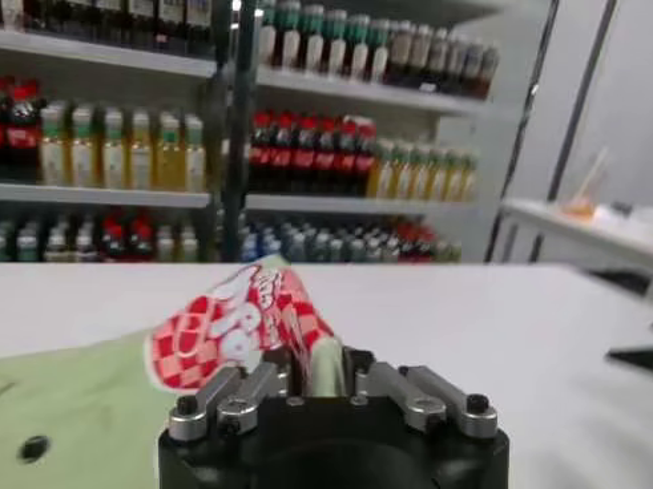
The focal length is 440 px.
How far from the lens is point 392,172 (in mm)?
1501

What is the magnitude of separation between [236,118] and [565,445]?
3.295 feet

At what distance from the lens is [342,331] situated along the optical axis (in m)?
0.484

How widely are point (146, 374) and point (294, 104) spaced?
1.384m

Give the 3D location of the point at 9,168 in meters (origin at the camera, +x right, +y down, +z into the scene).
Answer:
(-0.810, -0.196, 1.055)

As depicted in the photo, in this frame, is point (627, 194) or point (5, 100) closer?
point (5, 100)

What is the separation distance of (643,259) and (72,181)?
57.09 inches

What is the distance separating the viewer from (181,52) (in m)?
1.167

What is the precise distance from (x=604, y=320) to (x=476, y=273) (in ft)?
0.599

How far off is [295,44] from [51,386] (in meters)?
1.184

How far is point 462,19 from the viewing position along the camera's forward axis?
1.712 meters

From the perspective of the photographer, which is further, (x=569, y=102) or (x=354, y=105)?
(x=569, y=102)

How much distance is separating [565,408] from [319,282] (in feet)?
1.000

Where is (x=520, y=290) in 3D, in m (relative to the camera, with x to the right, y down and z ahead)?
(0.297, 0.071, 0.699)

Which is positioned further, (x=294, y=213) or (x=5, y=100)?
(x=294, y=213)

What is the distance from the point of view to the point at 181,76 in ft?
4.599

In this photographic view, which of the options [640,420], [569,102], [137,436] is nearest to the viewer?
[137,436]

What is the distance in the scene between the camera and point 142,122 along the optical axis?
116.0 cm

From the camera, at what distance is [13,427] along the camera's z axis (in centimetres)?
28.0

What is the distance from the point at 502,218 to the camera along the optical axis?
1.559 metres

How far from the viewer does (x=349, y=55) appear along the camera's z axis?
136.4 cm

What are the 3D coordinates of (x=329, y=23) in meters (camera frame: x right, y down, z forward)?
(0.005, -0.658, 1.317)

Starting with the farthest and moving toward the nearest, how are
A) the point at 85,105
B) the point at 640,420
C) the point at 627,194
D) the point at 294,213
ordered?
the point at 627,194 → the point at 294,213 → the point at 85,105 → the point at 640,420
